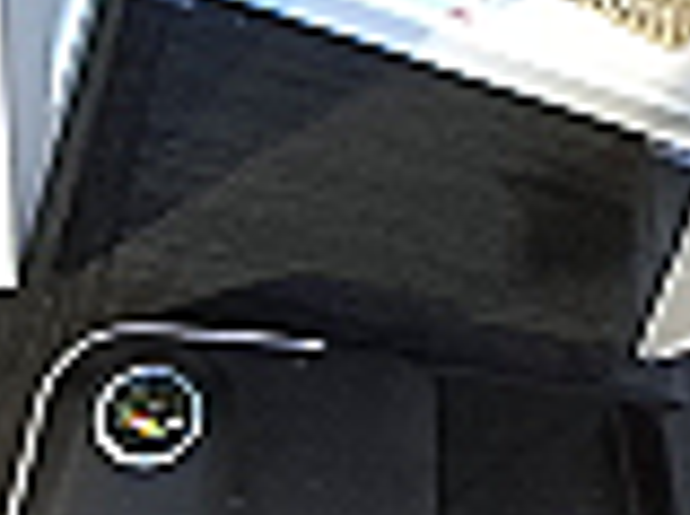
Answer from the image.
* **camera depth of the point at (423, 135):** 35.5 in
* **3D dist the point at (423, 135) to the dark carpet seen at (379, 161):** 2.7 in
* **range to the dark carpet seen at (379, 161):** 34.3 in
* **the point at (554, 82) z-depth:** 37.5 in
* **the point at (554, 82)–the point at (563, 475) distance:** 21.9 in
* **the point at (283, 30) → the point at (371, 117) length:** 5.2 in
